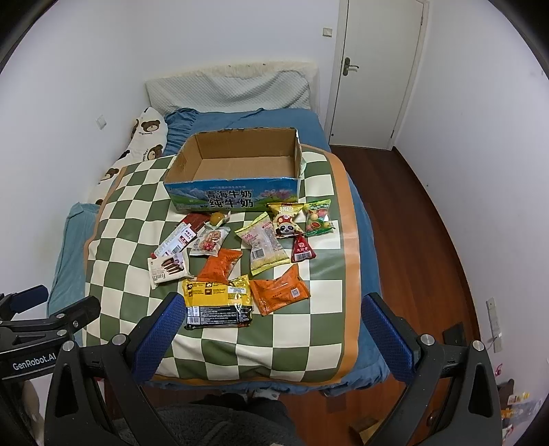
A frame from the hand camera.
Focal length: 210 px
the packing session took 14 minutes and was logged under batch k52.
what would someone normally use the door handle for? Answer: it's used to open and close the door.
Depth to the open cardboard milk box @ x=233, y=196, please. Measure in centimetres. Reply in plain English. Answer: The depth is 50.1 centimetres.
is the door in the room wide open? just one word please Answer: no
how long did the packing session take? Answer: it took 14 minutes.
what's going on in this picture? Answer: a bunch of snack packets and an open cardboard box are laid out on a checkered cover on a bed, with robot arms in the foreground.
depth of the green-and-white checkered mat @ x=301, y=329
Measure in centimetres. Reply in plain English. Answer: 42.4 centimetres, roughly.
